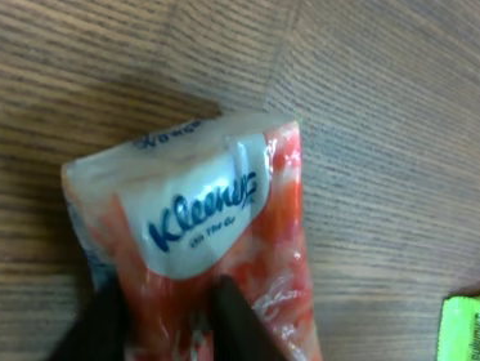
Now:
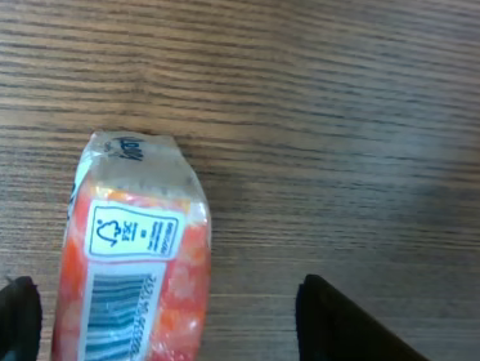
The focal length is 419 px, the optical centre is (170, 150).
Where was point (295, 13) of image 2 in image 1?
hidden
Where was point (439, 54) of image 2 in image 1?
[370, 186]
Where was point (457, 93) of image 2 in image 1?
[378, 219]
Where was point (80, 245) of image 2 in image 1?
moved
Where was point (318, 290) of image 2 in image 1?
on the gripper
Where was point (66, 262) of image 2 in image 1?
moved
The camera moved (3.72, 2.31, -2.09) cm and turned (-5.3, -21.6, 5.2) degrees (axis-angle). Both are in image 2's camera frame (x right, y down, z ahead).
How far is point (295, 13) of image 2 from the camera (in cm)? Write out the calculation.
In image 1: hidden, so can't triangulate
Estimated depth ≈ 12.7 cm
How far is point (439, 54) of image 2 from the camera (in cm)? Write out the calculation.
In image 1: (370, 186)
Lens distortion: small
Corrected for the turn = (370, 186) rotated by (5.3, 21.6, -5.2) degrees = (622, 119)
Disparity in x = 622 − 439 = 183 px
Pixels from centre = 622 − 170 = 452 px
Depth = (focal length × move right − pixels from centre × move ahead) / disparity = (419 × 3.72 − 452 × (-2.09)) / 183 = (1558.68 − (-944.68)) / 183 = 2503.36 / 183 = 13.7 cm
